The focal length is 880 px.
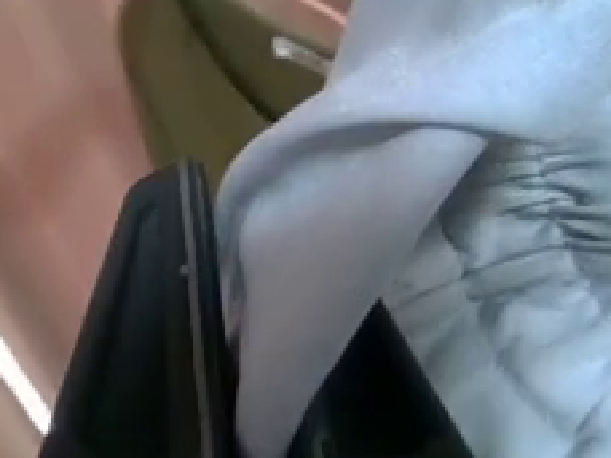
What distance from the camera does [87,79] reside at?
71.9 centimetres

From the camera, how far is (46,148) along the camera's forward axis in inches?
28.46

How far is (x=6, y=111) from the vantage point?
27.28 inches

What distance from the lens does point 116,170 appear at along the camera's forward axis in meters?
0.776

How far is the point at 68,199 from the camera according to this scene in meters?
0.753

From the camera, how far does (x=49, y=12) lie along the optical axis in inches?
26.62

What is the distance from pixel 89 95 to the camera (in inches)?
28.60
